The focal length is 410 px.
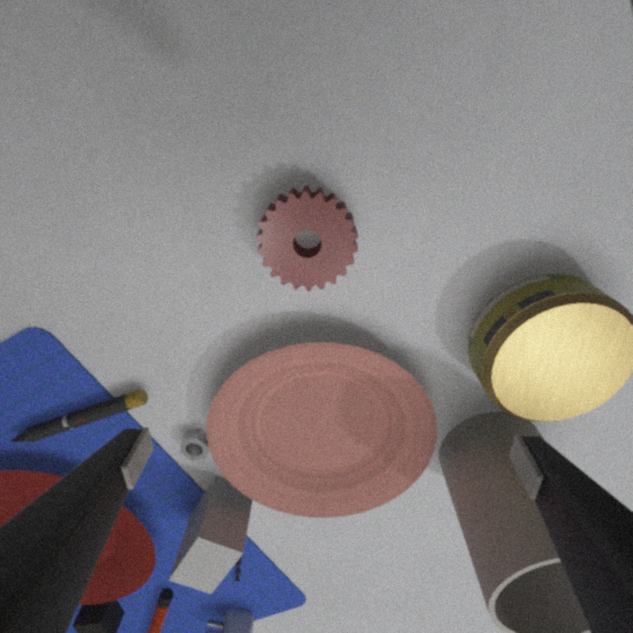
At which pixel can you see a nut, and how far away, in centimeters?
(192, 448), 30.0 centimeters

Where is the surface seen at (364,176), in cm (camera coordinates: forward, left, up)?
(21.7, -2.5, 7.3)

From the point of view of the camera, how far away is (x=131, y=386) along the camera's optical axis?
0.280m

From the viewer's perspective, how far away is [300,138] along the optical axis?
0.684 feet

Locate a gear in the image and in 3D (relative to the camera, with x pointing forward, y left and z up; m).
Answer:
(298,257), at (0.219, 0.009, 0.031)

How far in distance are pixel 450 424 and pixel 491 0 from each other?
0.795 ft

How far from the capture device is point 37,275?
0.801 feet

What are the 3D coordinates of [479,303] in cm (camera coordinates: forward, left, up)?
(24.9, -9.8, 0.8)

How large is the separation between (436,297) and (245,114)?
0.145 meters

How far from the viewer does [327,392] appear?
27.5 cm

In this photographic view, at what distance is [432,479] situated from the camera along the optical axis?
0.316m

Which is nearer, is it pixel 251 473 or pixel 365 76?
pixel 365 76

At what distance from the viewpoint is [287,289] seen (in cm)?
24.6

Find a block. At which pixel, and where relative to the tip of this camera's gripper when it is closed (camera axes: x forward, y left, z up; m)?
(213, 537), offset (0.161, 0.072, -0.113)

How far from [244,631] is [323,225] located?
38.0cm

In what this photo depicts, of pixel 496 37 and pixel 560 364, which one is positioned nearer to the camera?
pixel 496 37

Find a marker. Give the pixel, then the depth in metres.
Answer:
[84, 416], 0.277 metres

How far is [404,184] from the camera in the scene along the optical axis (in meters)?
0.218

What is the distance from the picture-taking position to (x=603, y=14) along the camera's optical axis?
184 mm

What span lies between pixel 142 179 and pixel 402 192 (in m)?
0.138

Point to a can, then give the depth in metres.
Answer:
(552, 347), 0.221 metres

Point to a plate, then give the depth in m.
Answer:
(321, 430), 0.290 m

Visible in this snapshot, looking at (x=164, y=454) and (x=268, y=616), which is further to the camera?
(x=268, y=616)
